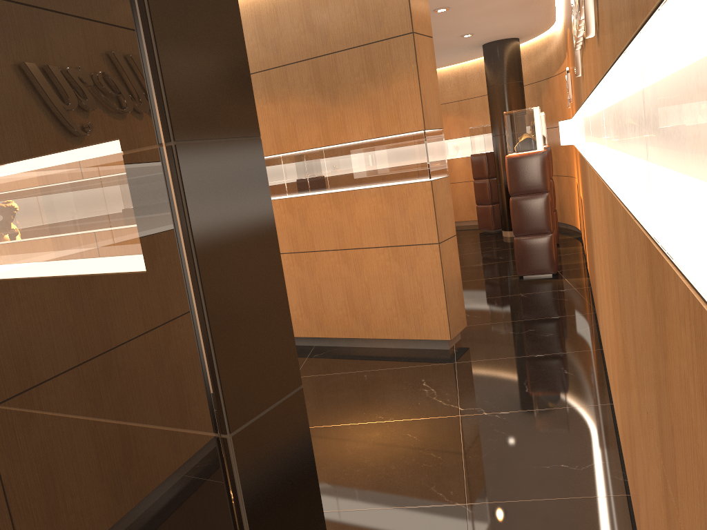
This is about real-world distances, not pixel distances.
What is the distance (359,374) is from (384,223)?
1286 mm

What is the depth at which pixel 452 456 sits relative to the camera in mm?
3421

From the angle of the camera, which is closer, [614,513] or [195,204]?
[195,204]

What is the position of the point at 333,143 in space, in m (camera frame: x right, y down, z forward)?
(-0.17, -1.05, 5.29)

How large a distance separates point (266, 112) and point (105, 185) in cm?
425

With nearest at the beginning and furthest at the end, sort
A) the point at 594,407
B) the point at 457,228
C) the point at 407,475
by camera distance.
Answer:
the point at 407,475, the point at 594,407, the point at 457,228

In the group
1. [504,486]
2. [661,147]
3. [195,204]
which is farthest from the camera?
[504,486]

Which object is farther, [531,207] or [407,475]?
[531,207]

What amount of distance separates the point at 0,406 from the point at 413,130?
4.15m

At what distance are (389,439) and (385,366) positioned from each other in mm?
1341

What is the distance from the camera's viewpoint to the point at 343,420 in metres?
4.11

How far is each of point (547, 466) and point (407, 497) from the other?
2.46 ft

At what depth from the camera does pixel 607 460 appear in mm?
3145

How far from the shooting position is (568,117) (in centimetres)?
968

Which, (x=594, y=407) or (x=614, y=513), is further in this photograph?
(x=594, y=407)

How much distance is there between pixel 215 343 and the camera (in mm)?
1809

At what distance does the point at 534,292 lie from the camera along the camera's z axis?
6708mm

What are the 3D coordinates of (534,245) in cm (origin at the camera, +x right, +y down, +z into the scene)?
(215, -23, 731)

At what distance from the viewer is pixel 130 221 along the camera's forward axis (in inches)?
61.1

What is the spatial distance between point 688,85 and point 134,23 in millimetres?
1386

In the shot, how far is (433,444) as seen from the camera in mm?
3597

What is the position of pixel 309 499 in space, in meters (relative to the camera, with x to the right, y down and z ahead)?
(-0.16, 0.84, 2.19)

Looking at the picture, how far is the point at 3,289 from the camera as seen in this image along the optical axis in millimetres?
1191
